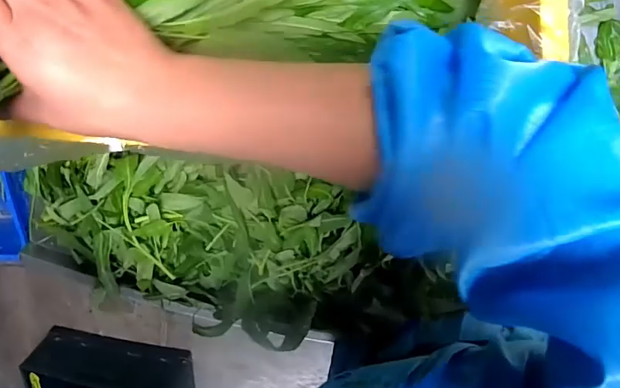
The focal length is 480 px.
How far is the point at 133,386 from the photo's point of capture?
5.686ft

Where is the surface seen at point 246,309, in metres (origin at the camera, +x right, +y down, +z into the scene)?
(-0.081, 0.156, 0.622)

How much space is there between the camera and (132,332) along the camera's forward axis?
1.749 meters

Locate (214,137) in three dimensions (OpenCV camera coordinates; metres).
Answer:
(-0.050, -0.029, 0.244)

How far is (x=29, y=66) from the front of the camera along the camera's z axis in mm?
215

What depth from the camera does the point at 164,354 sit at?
1682 mm

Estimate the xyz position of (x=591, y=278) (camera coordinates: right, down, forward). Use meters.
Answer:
(0.127, 0.043, 0.187)

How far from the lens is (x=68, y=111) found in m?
0.233

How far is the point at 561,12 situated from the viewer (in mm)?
262

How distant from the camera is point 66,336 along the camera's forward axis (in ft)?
5.528

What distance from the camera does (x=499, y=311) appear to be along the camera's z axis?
23.0cm

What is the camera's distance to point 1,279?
164.8 cm
